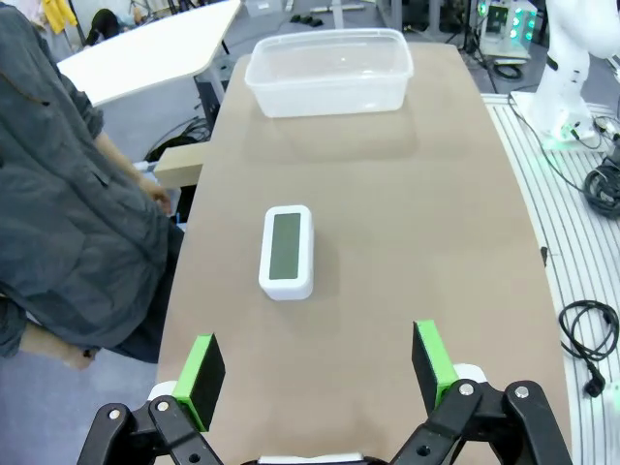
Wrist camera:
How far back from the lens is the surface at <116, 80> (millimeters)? 974 mm
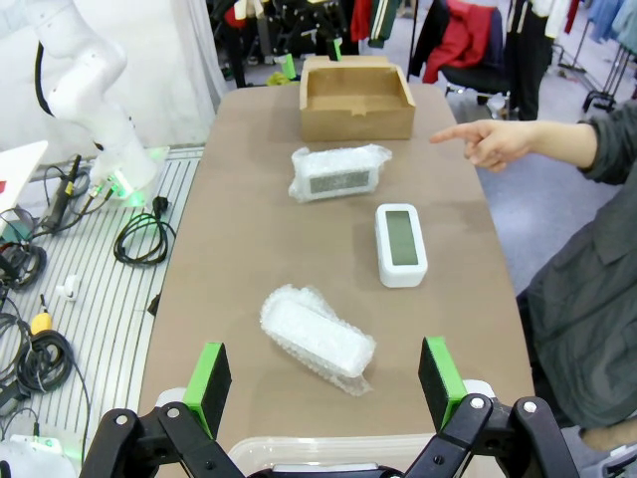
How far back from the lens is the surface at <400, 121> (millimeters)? 735 mm
